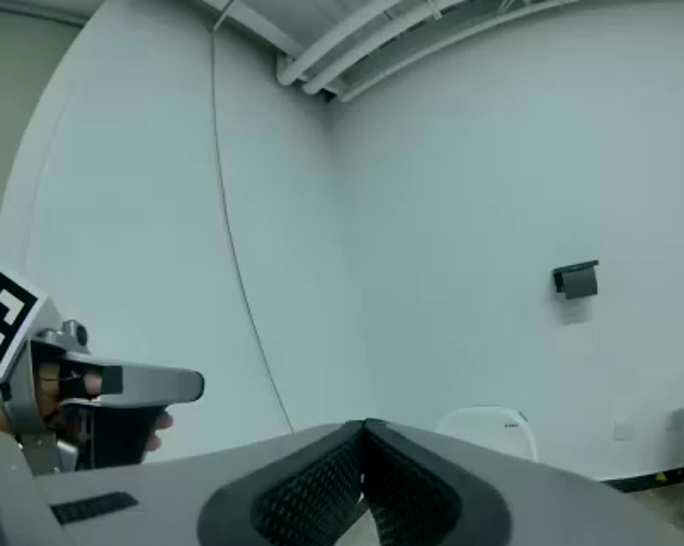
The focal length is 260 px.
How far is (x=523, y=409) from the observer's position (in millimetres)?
901

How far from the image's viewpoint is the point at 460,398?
1.096 metres

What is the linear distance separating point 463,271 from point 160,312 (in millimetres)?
1278

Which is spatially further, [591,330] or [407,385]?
[407,385]

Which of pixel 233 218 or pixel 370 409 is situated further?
pixel 370 409

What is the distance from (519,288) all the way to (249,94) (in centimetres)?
180.5

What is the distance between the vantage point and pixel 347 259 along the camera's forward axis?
1.608m

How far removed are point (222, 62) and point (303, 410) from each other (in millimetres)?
1970

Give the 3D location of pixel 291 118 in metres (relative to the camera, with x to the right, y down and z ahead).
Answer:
(-0.345, -1.029, 1.576)

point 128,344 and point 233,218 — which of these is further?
point 233,218

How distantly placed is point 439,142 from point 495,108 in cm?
36.6

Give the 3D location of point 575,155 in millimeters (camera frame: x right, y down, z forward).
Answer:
(1060, -562, 859)

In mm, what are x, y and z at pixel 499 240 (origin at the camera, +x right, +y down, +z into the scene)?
(732, -159, 1072)

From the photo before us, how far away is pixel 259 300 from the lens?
1085 mm

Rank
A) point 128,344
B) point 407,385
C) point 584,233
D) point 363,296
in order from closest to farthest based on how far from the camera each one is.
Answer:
1. point 128,344
2. point 584,233
3. point 407,385
4. point 363,296

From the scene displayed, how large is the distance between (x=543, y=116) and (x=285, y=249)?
4.835ft

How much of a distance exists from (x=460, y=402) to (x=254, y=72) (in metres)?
2.298

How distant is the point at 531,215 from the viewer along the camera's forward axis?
3.232 feet

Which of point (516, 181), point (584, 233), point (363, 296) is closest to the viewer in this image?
point (584, 233)

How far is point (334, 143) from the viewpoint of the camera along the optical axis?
1869mm

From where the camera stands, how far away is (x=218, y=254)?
1.007 meters

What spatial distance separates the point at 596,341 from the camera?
0.750 meters

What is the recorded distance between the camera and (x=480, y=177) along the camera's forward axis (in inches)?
45.46
